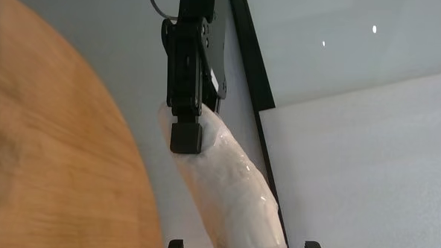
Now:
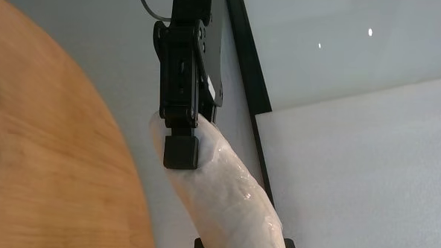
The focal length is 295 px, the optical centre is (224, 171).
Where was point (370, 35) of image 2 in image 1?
[372, 31]
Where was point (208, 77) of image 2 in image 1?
[212, 70]
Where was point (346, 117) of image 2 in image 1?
[348, 112]
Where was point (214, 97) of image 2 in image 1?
[217, 89]
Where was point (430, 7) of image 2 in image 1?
[432, 2]
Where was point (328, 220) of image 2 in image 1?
[331, 213]
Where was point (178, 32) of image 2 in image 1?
[183, 28]
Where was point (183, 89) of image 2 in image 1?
[190, 79]
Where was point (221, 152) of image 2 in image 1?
[223, 138]
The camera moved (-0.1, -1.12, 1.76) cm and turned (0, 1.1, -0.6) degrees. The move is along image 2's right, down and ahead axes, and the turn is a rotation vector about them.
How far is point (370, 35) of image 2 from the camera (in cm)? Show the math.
Match in image 1: (372, 31)
Lens distortion: small
Without the rotation = (372, 31) rotated by (0, -1.1, 0.6) degrees = (366, 34)
Shift in x = 366 - 370 = -4 px, too small to triangulate
Depth ~ 75.7 cm
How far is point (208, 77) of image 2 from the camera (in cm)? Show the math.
Match in image 1: (212, 70)
Lens distortion: small
Without the rotation = (212, 70) rotated by (0, -1.1, 0.6) degrees = (207, 70)
Shift in y = 70 - 77 = -7 px, too small to triangulate
Depth ~ 18.0 cm
